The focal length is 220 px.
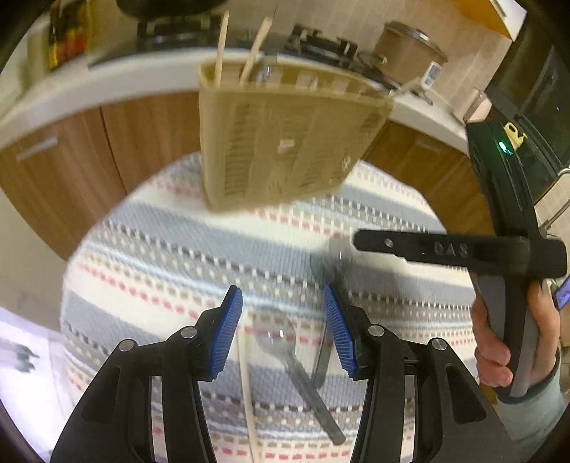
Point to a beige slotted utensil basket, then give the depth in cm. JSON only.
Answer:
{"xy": [285, 150], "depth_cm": 18.5}

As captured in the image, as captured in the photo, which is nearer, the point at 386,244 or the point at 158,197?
the point at 386,244

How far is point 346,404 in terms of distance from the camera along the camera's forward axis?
162 millimetres

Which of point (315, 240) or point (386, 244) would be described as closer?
point (386, 244)

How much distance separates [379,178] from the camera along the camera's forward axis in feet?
1.110

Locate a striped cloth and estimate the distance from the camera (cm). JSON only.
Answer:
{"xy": [160, 256], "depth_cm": 19.2}

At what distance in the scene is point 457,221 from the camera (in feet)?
2.290

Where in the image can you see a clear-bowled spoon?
[303,378]

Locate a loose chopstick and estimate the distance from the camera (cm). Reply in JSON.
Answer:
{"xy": [246, 392], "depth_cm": 15.3}

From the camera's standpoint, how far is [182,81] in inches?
9.16

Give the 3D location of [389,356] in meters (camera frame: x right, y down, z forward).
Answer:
(0.036, 0.041, 0.061)

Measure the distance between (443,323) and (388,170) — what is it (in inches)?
19.93

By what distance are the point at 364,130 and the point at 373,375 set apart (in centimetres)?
21.6

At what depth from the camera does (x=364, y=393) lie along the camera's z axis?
0.560 feet

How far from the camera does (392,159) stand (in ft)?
1.848

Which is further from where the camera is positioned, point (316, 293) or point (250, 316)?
point (316, 293)

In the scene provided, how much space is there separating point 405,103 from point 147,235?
1.819ft

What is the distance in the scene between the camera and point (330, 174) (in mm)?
251

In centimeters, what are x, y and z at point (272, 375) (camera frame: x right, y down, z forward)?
(-1.1, 12.4, 16.6)

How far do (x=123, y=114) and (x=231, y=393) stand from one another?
1.355 ft

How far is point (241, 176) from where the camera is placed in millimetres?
200
